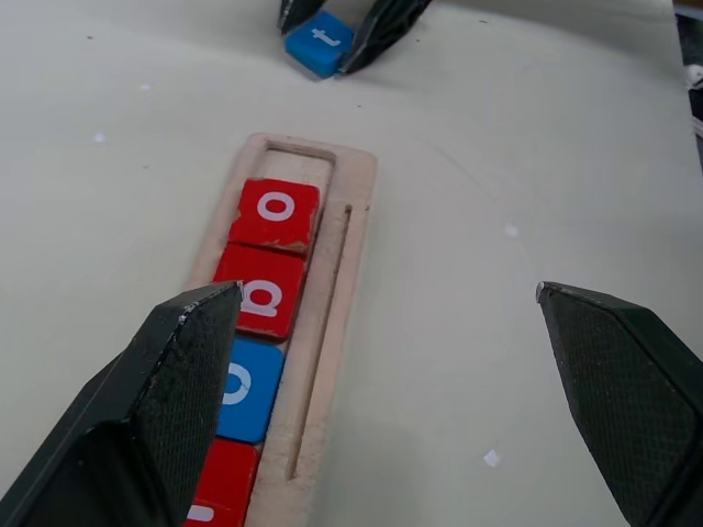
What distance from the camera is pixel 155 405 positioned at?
0.062 metres

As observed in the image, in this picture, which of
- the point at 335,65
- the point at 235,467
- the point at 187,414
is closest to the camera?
the point at 187,414

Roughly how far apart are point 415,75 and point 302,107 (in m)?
0.061

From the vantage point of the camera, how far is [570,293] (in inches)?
3.46

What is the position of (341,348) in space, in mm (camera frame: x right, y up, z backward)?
(-4, -29, -149)

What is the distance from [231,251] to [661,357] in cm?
13.3

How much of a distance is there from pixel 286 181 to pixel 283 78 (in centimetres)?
7.5

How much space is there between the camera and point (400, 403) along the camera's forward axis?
14.6 cm

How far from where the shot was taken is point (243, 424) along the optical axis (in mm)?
132

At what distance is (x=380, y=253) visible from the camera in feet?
0.562

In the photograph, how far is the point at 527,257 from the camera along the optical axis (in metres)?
0.176

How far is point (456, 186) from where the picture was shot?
0.624 feet

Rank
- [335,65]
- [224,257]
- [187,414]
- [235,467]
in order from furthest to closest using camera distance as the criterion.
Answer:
[335,65] > [224,257] > [235,467] > [187,414]

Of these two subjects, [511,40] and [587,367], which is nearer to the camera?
[587,367]

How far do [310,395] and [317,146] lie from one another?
0.356 feet

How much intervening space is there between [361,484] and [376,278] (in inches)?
2.81

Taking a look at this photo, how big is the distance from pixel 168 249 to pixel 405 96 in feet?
0.435

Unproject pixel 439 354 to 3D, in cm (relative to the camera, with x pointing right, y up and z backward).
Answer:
(3.2, -3.2, -15.5)

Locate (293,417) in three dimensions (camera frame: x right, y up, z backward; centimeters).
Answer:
(-1.8, -4.8, -13.7)

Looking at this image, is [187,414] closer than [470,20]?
Yes

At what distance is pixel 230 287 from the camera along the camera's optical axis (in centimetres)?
9.3

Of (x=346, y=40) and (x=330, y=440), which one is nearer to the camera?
(x=330, y=440)

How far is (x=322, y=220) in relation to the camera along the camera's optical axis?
6.85 inches
